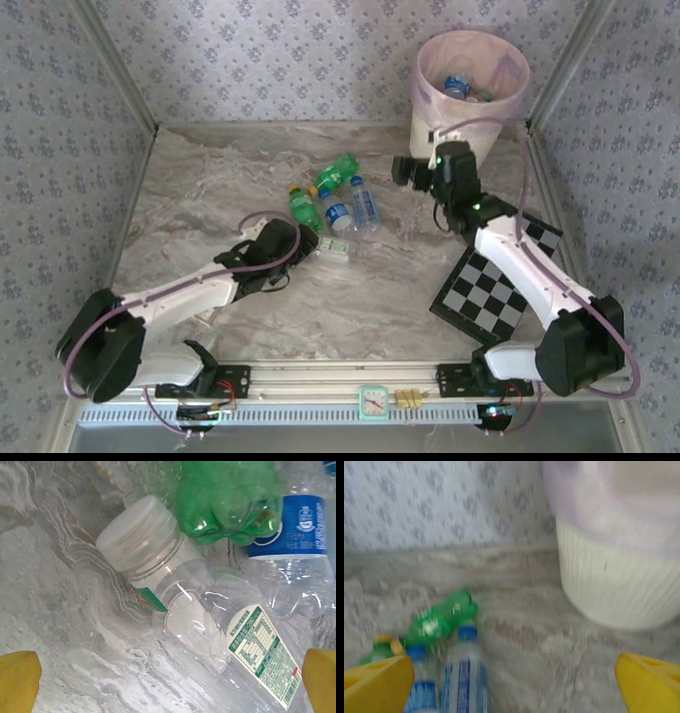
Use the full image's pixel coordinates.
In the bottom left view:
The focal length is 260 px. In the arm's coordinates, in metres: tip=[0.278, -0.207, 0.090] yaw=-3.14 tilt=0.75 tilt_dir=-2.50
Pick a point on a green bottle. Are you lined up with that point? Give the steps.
Green bottle: at (229, 471)
Where the gripper would land if lowered straight down: (93, 623)
Gap right in the picture ≈ 0.052 m
Gap up in the picture ≈ 0.084 m
Picture right, in the arm's axes = (cos(yaw), sin(yaw)) = (cos(-3.14), sin(-3.14)) = (-1.000, -0.002)
Picture up, in the arm's axes = (-sin(yaw), cos(yaw)) = (0.002, -1.000)
Move = gap right * picture right + gap up * picture up = 0.052 * (-1.000, -0.002) + 0.084 * (0.002, -1.000) = (-0.052, -0.084) m
Target = tip + move = (0.278, -0.207) + (-0.052, -0.084) = (0.226, -0.291) m
Distance to move = sqrt((-0.052)^2 + (-0.084)^2) = 0.099 m
Lined up (within 0.02 m)? 0.099 >= 0.02, so no
